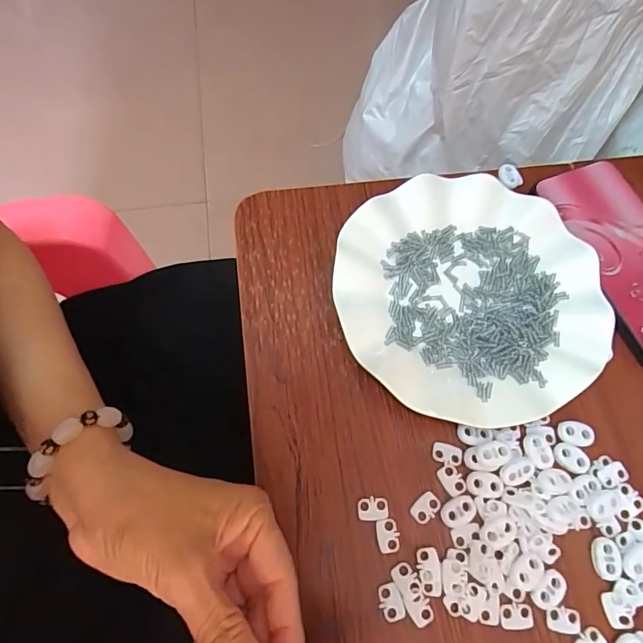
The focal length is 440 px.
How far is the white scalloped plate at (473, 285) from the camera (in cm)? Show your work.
Edge pixels: (334, 306), (612, 306)
Real span ≈ 19.7 cm
Span in the image = 612 − 334 = 278 px
Distance from the camera = focal length × real span / span in the image = 440 × 19.7 / 278 = 31.2 cm
